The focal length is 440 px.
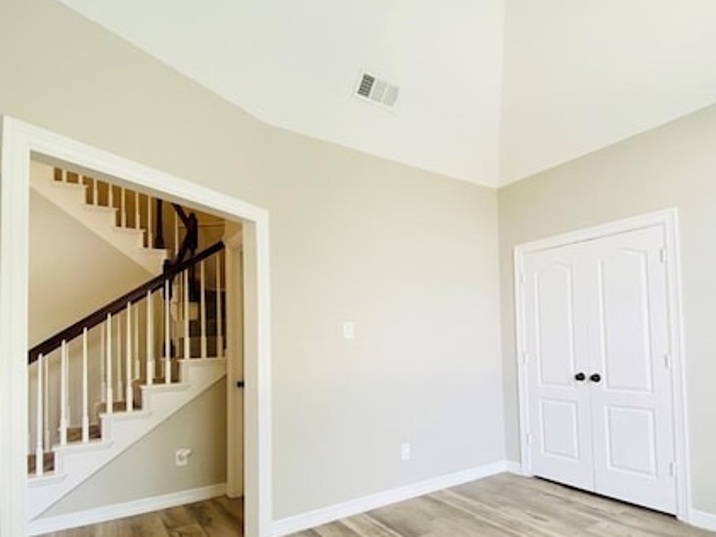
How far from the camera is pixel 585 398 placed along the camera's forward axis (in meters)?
3.13

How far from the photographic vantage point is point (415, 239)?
142 inches

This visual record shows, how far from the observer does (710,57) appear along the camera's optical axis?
2493 mm

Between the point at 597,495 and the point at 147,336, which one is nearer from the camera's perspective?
the point at 597,495

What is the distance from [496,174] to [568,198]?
796 millimetres

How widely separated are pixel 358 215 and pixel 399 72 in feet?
3.29

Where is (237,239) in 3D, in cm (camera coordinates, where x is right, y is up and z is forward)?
(-92, 19, 372)

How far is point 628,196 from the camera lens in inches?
118

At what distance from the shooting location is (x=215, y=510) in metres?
3.23

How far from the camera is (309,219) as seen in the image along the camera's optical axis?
313cm

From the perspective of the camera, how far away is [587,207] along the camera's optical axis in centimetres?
328

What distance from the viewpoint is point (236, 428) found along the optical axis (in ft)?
11.6

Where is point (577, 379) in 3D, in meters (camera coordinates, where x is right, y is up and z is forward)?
(1.75, -0.89, 3.19)

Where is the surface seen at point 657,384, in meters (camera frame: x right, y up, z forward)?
(2.06, -0.80, 2.68)

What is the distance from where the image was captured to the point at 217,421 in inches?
145

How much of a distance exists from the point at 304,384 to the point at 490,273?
2.04m

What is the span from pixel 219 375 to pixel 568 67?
3.53m

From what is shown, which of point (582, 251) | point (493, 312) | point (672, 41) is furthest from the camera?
point (493, 312)

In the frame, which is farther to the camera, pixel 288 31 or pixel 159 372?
pixel 159 372

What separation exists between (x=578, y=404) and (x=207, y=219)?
4.45 meters

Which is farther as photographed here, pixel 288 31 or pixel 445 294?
pixel 445 294

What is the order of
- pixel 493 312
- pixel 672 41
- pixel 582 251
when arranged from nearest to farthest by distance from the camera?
pixel 672 41
pixel 582 251
pixel 493 312

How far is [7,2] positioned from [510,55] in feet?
9.27
